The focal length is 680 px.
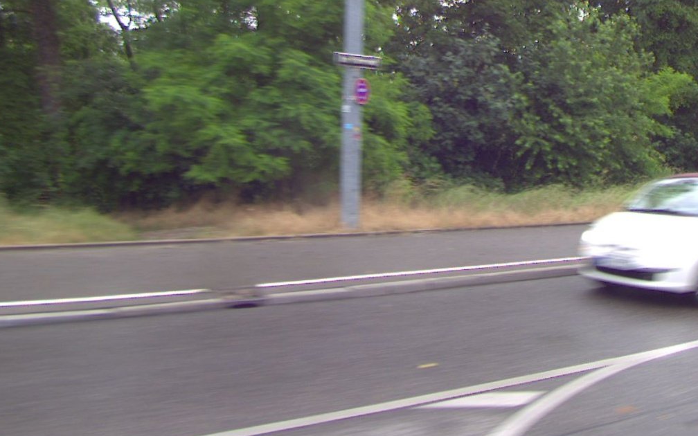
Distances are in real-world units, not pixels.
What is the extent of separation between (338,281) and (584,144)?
13.4 metres

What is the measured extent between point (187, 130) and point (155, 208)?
4060 mm

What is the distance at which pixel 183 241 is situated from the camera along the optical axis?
10.0 m

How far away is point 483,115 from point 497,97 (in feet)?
2.00

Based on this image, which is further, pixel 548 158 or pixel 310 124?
pixel 548 158

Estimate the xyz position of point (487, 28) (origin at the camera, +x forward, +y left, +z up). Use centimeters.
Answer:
(2221, -467, 612)

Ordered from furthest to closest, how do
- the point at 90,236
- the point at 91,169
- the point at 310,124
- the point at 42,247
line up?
1. the point at 91,169
2. the point at 310,124
3. the point at 90,236
4. the point at 42,247

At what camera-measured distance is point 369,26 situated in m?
15.5

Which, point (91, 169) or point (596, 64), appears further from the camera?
point (596, 64)

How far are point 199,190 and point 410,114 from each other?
20.2 feet

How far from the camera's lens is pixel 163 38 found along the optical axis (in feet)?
49.5

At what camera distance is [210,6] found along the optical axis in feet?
46.2

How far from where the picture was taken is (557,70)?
924 inches

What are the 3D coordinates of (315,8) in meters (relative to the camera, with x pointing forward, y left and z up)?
(14.13, 0.69, 4.21)

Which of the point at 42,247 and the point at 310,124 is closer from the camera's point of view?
the point at 42,247

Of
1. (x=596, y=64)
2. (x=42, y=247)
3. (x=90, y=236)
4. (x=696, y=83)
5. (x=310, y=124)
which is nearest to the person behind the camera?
(x=42, y=247)

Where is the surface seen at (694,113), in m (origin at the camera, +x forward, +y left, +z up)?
(27.84, -14.92, 4.28)

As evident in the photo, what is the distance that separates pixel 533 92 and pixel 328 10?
8.46 metres

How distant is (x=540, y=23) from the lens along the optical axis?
2334 cm

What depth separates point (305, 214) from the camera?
1220 cm

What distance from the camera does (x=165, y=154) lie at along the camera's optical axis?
16874 millimetres

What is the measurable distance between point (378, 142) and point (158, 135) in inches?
186

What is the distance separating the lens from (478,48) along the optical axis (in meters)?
19.4
